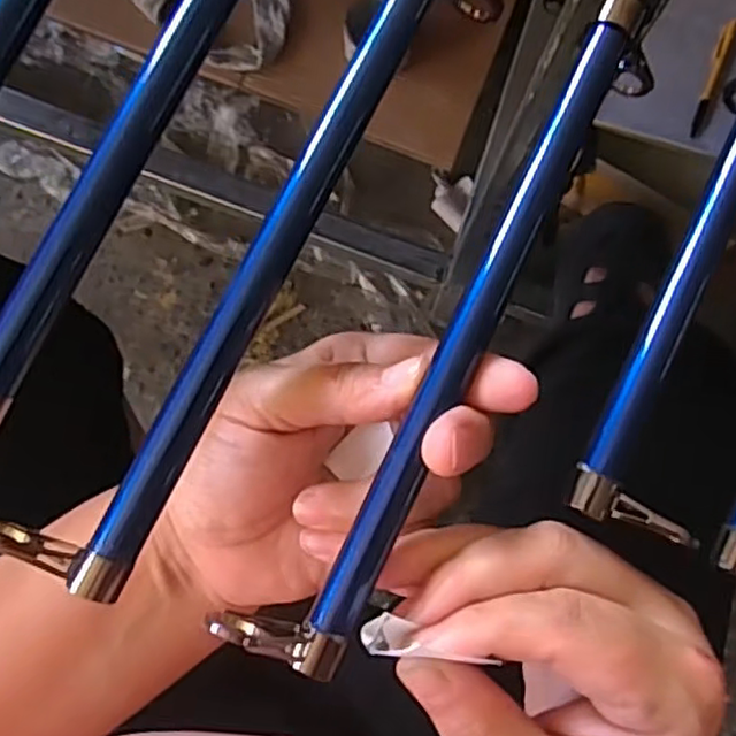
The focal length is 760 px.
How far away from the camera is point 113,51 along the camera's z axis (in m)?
1.039

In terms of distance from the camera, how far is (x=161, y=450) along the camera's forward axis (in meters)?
0.194

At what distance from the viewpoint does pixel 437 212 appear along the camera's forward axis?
1034 millimetres

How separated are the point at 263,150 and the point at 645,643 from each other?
961mm

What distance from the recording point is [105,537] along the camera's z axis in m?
0.192

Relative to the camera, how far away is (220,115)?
1.035 metres

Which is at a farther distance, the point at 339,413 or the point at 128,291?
the point at 128,291

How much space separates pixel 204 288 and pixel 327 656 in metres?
0.865

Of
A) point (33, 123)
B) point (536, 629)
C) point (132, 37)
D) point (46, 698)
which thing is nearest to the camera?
point (536, 629)

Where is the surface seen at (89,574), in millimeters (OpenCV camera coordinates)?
(-67, 50, 191)

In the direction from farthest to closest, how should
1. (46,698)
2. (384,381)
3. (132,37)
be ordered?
1. (132,37)
2. (46,698)
3. (384,381)

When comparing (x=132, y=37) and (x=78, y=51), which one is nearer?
(x=132, y=37)

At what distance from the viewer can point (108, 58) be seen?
1.041 m

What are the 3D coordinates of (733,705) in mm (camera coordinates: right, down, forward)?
(500, 463, 990)

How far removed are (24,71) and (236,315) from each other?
1011 mm

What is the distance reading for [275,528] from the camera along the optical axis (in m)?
0.233

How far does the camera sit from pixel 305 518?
0.224 metres

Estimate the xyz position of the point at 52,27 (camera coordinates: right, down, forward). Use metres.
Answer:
(-0.410, -0.447, 1.037)

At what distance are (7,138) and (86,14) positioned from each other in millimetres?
210

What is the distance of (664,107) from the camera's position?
29.54 inches

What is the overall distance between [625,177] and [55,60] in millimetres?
756
